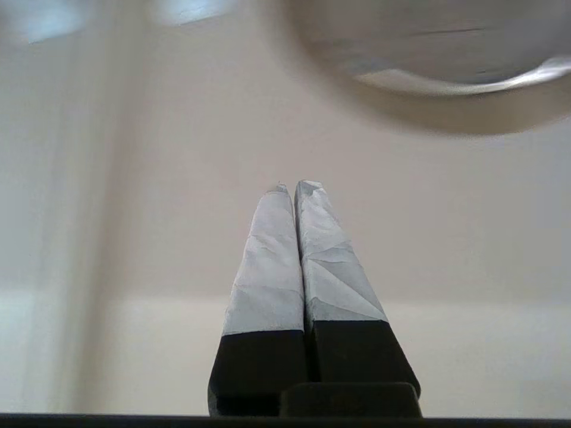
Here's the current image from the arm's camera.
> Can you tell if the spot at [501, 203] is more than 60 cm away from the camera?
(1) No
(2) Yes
1
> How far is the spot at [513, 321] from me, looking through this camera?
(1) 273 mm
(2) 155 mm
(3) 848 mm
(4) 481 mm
1
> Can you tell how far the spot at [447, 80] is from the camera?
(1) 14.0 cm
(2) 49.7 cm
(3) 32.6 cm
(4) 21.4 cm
3
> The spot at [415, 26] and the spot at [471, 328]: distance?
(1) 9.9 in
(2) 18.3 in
1
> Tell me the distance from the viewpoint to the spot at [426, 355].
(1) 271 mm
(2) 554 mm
1
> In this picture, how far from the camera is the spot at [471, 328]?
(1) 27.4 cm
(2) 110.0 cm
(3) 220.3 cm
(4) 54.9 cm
1
